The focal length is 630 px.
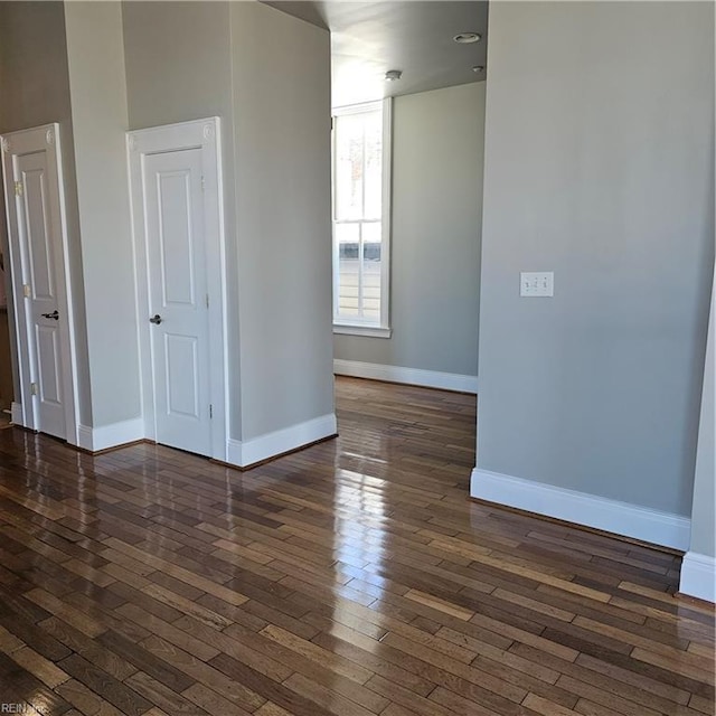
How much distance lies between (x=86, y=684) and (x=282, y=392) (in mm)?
2341

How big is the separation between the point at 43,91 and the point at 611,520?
4.25 meters

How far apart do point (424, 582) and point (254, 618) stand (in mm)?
713

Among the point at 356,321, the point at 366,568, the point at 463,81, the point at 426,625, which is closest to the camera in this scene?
the point at 426,625

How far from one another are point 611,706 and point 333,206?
572cm

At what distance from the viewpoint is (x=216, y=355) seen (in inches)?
156

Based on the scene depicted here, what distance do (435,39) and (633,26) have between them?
201cm

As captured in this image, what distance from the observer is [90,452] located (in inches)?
168

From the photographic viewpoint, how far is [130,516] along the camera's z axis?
10.8 feet

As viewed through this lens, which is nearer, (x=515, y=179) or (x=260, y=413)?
(x=515, y=179)

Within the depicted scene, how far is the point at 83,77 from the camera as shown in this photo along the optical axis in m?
3.96

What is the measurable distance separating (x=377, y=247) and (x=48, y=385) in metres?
3.43

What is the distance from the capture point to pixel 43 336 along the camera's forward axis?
4.54 m

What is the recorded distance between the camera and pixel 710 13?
254cm

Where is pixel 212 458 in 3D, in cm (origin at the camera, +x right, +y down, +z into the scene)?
(-95, 65, 412)

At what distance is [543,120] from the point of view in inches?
118

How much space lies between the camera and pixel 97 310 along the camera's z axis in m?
4.18

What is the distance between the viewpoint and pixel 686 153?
2660 mm

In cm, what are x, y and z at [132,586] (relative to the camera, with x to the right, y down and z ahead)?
(-93, 94, 260)

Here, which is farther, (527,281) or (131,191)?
(131,191)

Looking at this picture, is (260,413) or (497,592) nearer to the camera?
(497,592)

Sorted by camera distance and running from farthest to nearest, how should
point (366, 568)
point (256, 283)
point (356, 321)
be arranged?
point (356, 321), point (256, 283), point (366, 568)

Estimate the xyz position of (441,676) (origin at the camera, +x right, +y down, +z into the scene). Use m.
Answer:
(0.27, 1.03, 2.06)
